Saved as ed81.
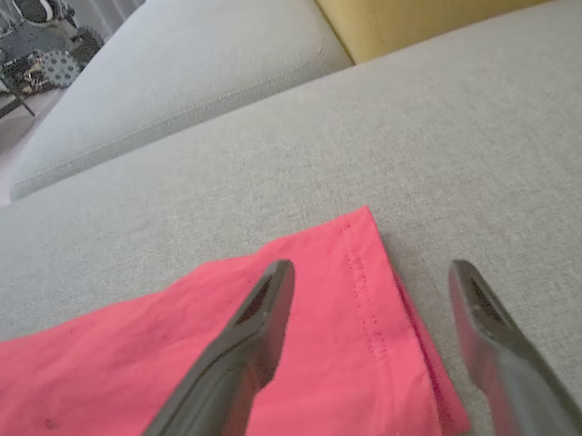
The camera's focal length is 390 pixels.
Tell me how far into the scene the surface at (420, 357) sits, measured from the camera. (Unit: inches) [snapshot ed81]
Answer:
5.0
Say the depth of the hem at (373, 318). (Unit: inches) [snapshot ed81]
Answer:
5.8
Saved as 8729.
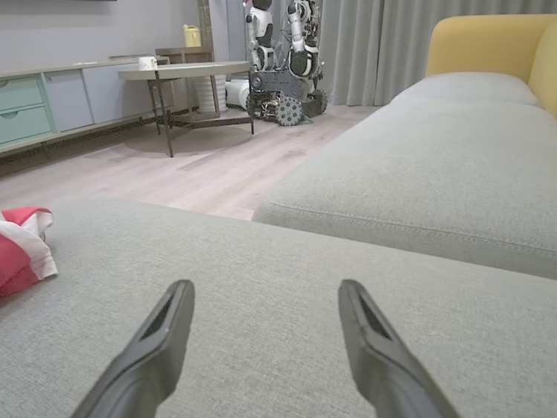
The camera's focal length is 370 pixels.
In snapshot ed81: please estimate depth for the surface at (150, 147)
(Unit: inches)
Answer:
16.4
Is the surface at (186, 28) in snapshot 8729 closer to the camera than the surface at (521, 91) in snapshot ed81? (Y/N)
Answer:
N.
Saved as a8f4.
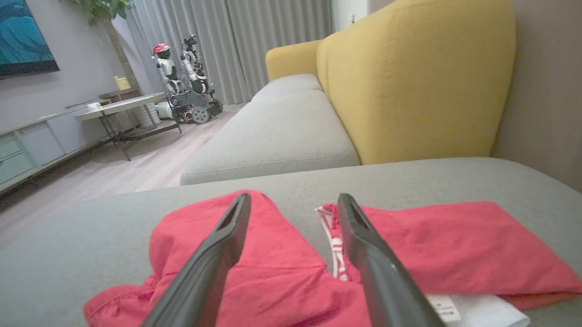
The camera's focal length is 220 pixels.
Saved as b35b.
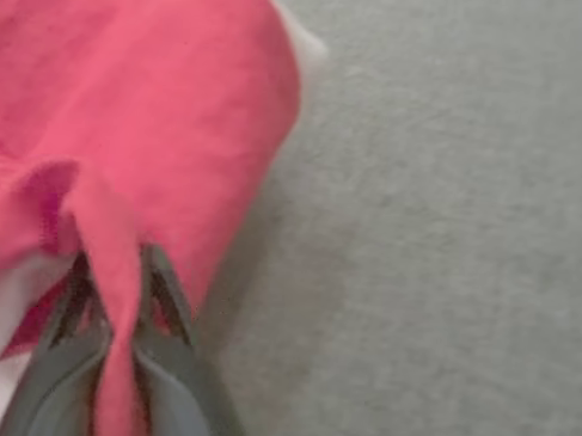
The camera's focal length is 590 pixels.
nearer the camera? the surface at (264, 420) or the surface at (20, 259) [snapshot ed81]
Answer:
surface at (264, 420)
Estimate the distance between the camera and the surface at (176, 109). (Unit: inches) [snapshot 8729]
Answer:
121.9
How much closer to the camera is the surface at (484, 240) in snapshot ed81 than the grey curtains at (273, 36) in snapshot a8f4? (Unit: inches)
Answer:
118.2
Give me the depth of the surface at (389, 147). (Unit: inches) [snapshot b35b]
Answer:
7.3
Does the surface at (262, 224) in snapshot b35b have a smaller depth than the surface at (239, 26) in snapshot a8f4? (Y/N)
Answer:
Y.
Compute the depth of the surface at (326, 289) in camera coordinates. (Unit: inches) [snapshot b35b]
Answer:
6.2
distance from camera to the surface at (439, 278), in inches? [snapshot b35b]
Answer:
6.4
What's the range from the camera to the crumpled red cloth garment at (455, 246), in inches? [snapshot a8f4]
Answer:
8.6
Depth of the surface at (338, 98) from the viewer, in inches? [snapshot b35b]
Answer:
7.7
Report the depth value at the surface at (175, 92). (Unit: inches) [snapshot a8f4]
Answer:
122.2
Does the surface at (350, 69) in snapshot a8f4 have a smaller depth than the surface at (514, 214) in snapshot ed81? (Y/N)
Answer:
N.
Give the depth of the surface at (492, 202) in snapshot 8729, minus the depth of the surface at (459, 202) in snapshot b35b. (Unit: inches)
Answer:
13.9
